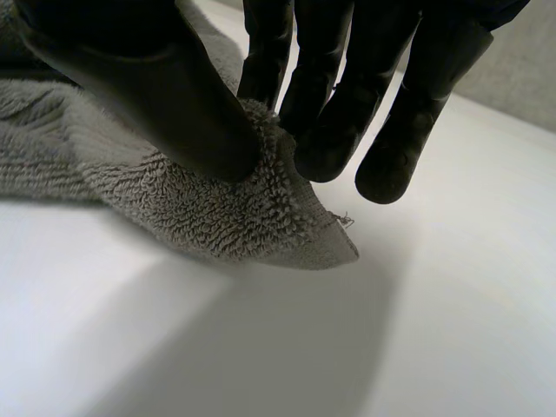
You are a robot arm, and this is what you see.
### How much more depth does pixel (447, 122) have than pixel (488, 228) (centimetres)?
18.0

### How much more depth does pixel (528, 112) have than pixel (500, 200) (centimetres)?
21.5

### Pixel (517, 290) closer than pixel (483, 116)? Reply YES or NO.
YES

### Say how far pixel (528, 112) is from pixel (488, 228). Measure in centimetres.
38.1

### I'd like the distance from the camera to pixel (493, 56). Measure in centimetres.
56.1

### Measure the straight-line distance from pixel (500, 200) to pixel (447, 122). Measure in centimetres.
18.4

